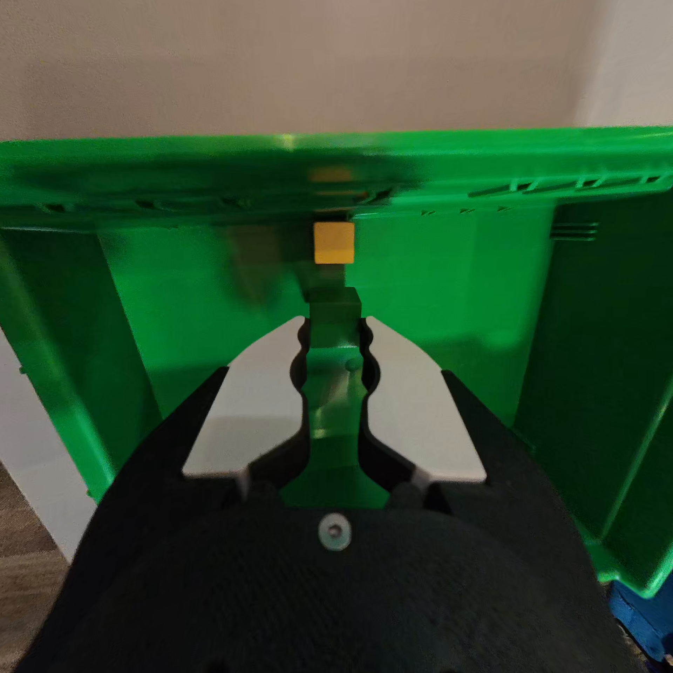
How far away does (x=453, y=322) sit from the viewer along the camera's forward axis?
0.190 meters

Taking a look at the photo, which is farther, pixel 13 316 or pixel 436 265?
pixel 436 265

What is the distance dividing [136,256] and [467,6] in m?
0.203

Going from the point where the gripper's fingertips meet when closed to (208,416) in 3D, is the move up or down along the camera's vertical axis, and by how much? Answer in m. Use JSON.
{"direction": "down", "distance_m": 0.029}

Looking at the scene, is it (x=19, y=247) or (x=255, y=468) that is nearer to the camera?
(x=255, y=468)

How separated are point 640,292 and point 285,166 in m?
0.176

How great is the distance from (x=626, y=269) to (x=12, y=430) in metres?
0.371

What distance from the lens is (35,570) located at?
1177 mm

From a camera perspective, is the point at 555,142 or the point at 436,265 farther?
the point at 436,265

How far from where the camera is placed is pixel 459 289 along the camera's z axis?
0.595 ft

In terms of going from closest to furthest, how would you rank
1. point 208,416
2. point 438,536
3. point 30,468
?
point 438,536
point 208,416
point 30,468

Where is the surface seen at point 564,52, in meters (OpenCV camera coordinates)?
(0.116, -0.144, 0.143)

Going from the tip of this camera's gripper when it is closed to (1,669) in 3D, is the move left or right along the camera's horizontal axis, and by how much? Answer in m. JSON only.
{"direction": "left", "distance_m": 1.654}

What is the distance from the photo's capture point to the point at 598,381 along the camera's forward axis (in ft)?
0.529

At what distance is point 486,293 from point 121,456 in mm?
236

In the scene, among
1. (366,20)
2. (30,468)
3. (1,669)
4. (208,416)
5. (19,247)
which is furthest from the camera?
(1,669)

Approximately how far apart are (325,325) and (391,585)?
0.106 metres

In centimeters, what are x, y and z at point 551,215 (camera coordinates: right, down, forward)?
(13.0, -7.3, 17.0)

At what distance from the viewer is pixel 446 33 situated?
0.444 feet

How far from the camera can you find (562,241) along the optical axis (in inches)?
6.78

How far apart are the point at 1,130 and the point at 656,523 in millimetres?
367

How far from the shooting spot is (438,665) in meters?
0.037

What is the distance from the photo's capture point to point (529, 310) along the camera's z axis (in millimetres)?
193

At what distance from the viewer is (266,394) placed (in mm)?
84

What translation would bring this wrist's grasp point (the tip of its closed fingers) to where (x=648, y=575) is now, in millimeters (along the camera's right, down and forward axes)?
(165, 133, 3)

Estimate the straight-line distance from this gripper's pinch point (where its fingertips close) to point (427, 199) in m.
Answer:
0.068

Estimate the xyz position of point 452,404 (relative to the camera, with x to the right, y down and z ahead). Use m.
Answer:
(0.034, 0.020, 0.083)
